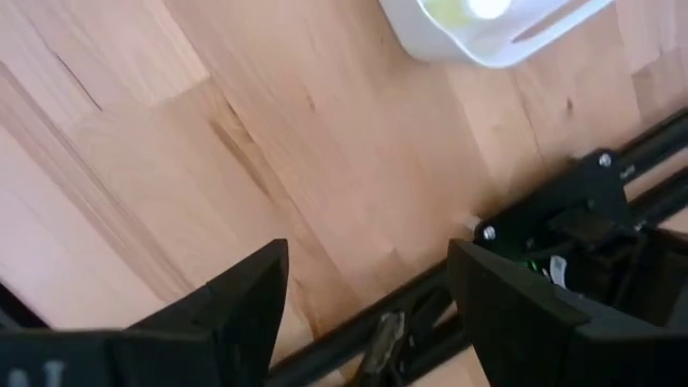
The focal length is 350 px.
Operator: Would you say pixel column 532, row 139 lies more than 100 mm from where the camera is? (Y/N)
Robot: Y.
Operator: Work out how far pixel column 552, row 249 is from the camera's viewpoint.
Robot: 258 mm.
Operator: Report the depth value at pixel column 468, row 273.
Robot: 95 mm.
